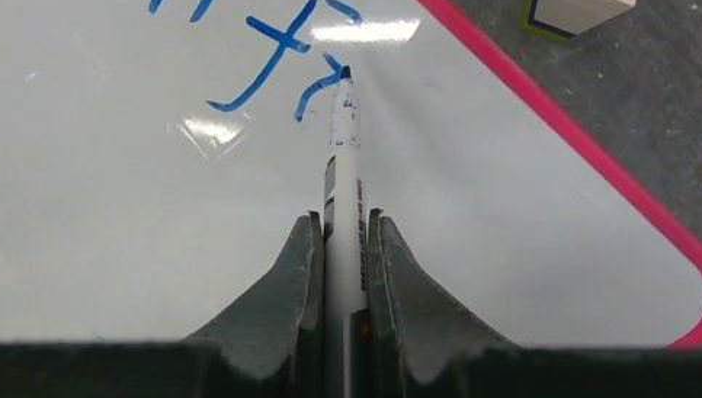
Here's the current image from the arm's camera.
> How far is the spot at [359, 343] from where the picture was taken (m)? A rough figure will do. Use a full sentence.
The camera sees the spot at [359, 343] at a depth of 0.08 m.
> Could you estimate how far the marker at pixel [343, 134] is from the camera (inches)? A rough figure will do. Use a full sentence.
Along the camera's viewing axis, the marker at pixel [343, 134] is 6 in out.
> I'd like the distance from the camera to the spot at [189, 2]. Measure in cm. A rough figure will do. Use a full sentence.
The depth of the spot at [189, 2] is 20 cm.
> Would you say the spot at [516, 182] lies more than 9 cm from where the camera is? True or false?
True.
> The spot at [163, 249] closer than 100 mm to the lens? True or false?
False.
